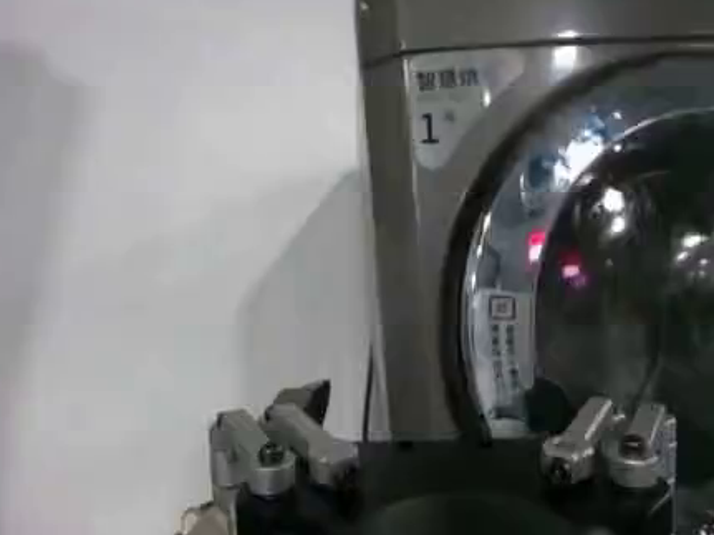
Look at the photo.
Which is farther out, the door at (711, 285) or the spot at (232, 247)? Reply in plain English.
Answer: The spot at (232, 247) is further away.
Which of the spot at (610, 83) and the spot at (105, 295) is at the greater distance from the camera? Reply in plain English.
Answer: Looks like the spot at (105, 295).
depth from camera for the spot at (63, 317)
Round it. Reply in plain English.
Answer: About 1.2 m.
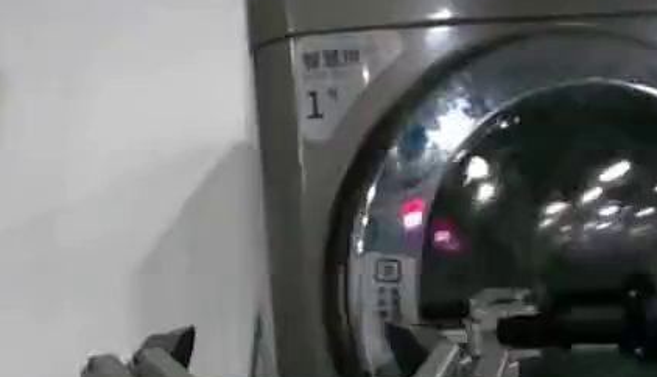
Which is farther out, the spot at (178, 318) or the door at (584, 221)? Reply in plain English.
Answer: The spot at (178, 318) is further away.
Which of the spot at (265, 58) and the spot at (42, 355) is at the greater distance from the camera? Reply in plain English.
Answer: Looks like the spot at (42, 355).
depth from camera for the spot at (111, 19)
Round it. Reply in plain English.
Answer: About 1.3 m.
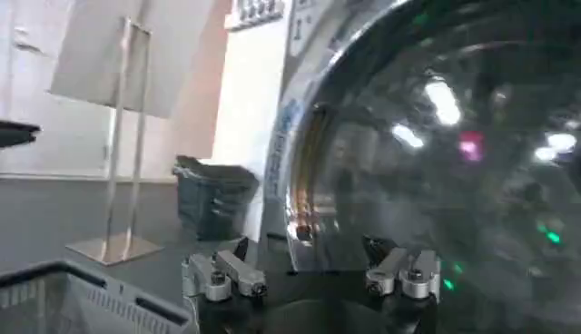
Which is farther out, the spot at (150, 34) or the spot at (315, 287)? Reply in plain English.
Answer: The spot at (150, 34) is further away.
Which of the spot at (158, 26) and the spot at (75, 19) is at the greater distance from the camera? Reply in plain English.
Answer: Looks like the spot at (158, 26).
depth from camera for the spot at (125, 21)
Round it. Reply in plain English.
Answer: About 1.1 m.
